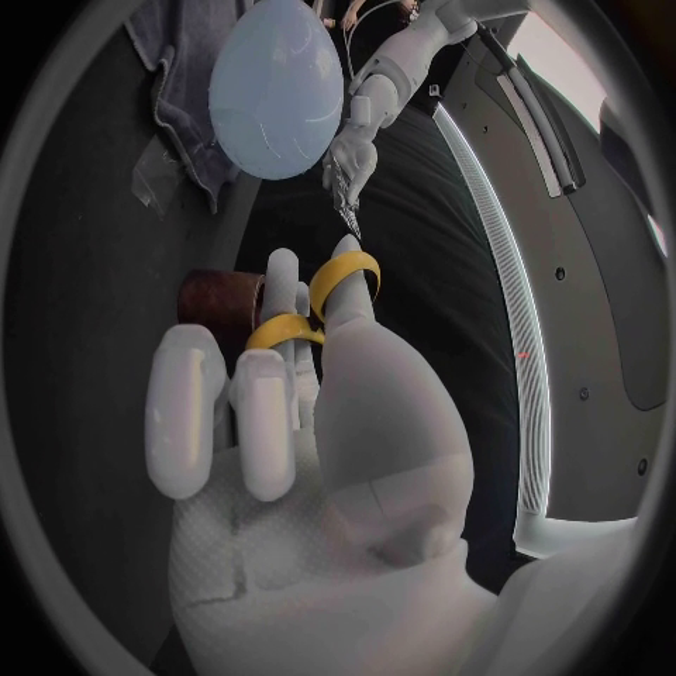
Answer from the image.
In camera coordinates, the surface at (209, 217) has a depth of 23.7 cm.
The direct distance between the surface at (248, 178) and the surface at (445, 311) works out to 97.6 cm.
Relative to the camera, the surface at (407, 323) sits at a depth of 82.7 cm.
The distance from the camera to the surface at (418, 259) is 92.5 cm.
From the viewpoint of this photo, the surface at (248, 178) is 35.0 cm away.
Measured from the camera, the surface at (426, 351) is 81.5 cm away.
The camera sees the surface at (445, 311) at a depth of 89.6 cm.
